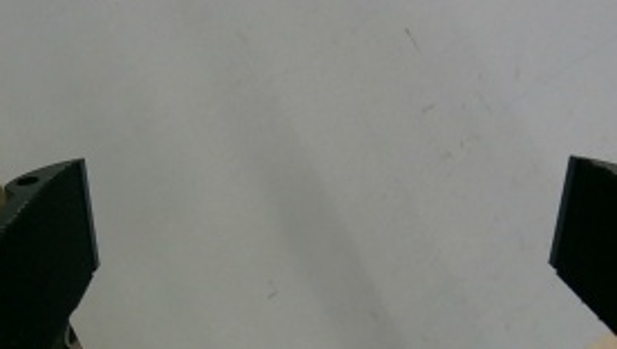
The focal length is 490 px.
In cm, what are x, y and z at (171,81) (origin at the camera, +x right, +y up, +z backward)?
(-7.8, 5.2, -26.5)

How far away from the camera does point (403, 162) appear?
0.27 m

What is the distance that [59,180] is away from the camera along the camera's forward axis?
0.08m

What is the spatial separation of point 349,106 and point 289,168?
48 millimetres

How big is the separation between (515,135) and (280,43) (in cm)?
13.7

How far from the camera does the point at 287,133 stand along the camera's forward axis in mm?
266

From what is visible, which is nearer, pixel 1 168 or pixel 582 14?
pixel 1 168

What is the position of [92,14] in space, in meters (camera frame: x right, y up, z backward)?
(-0.126, 0.093, -0.268)

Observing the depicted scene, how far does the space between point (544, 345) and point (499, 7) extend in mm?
182

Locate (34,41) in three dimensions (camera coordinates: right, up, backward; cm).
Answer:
(-15.9, 7.7, -26.5)

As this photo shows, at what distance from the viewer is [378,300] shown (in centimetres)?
25.9

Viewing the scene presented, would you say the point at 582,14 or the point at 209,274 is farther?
the point at 582,14

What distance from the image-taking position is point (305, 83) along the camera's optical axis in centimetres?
26.8

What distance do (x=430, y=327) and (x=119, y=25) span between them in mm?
237

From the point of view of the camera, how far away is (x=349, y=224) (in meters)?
0.26

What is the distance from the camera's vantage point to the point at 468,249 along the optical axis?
0.866ft

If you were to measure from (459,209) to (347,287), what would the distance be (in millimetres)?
72

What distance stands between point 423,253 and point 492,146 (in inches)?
2.73

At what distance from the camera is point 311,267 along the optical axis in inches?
10.21

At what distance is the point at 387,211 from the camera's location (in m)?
0.26
